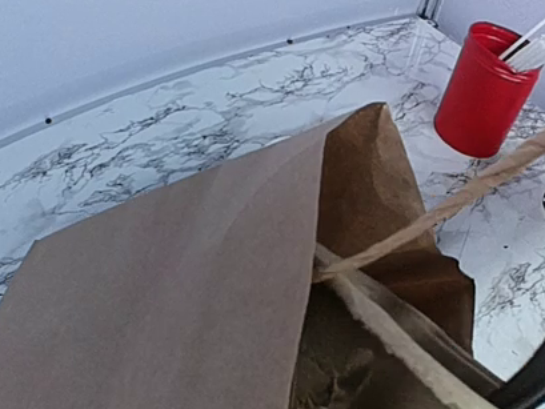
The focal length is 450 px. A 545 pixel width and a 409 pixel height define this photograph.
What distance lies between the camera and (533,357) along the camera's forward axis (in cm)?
10.1

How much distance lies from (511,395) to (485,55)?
0.47 metres

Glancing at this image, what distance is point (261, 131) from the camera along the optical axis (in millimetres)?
567

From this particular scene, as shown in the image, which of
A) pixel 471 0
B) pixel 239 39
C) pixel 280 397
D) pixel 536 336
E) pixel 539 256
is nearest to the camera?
pixel 280 397

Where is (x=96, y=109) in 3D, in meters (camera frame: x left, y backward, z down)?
(0.242, -0.581, -0.132)

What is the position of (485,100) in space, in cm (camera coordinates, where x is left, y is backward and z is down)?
(-26.2, -50.5, -13.1)

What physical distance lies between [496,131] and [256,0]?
0.40 metres

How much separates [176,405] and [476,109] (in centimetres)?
52.9

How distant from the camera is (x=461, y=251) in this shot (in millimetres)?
470

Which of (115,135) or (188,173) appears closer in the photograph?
(188,173)

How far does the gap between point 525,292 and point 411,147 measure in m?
0.24

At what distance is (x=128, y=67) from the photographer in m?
0.61

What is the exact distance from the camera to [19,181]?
0.49 meters

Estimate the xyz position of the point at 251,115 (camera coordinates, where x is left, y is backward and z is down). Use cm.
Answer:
(2.8, -58.6, -11.8)

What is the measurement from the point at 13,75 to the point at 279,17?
1.378 ft

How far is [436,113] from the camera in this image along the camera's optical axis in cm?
60.4

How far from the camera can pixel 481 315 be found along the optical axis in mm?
422

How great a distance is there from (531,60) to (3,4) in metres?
0.62

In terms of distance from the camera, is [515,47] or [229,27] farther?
[229,27]

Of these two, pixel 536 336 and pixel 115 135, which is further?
pixel 115 135

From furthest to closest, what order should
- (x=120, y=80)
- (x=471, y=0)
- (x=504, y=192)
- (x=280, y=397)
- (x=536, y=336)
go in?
1. (x=471, y=0)
2. (x=120, y=80)
3. (x=504, y=192)
4. (x=536, y=336)
5. (x=280, y=397)

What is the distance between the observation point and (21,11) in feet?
1.51

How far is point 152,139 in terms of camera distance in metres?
0.55
